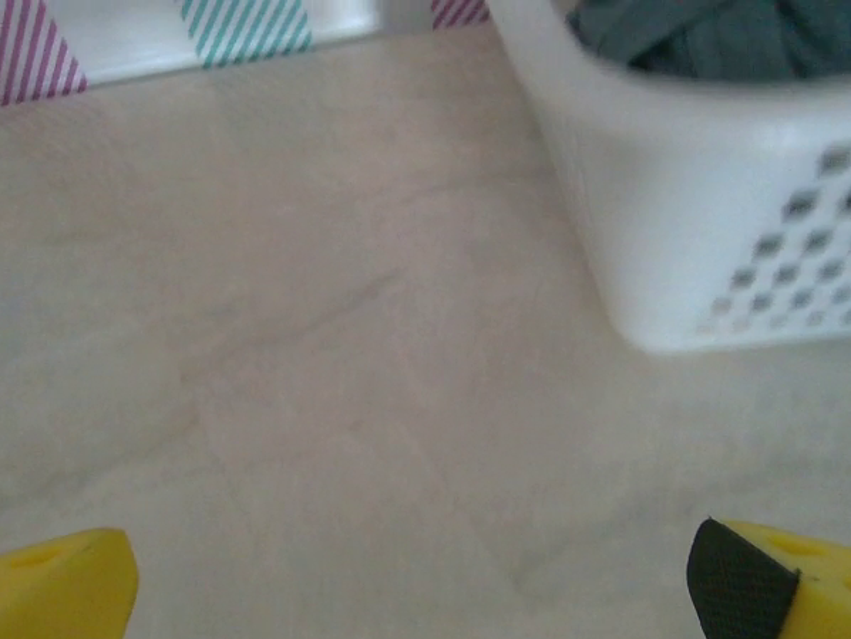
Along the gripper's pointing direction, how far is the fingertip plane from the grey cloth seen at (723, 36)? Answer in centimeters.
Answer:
around 19.4 centimeters
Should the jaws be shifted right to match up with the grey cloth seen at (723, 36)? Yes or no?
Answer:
yes
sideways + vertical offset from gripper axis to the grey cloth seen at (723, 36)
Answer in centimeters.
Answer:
right: 13.0 centimeters; up: 8.5 centimeters
